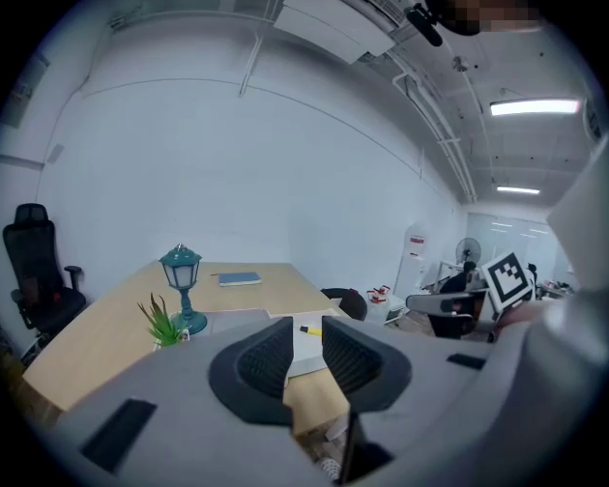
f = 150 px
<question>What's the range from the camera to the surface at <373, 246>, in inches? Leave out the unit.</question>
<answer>62</answer>
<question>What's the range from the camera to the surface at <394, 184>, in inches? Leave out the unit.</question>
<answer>63</answer>
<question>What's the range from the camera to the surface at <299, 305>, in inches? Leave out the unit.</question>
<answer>23</answer>
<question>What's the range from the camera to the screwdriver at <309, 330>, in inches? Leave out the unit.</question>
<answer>16</answer>
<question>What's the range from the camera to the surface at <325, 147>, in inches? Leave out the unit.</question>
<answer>45</answer>
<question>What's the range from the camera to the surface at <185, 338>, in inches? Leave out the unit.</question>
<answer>7</answer>
